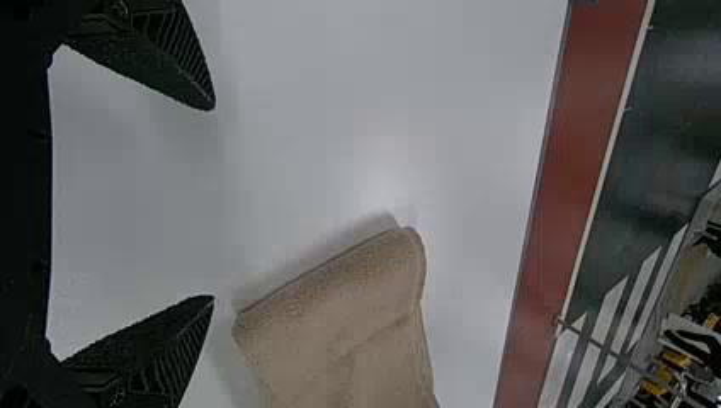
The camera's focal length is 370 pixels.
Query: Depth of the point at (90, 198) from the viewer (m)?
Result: 0.19 m
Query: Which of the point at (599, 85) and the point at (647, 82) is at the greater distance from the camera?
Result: the point at (647, 82)
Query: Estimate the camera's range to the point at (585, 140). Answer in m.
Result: 2.32 m
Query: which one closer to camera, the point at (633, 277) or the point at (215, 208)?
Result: the point at (215, 208)
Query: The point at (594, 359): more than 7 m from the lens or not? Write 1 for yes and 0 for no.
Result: 0
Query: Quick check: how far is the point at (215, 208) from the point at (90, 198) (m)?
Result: 0.07 m
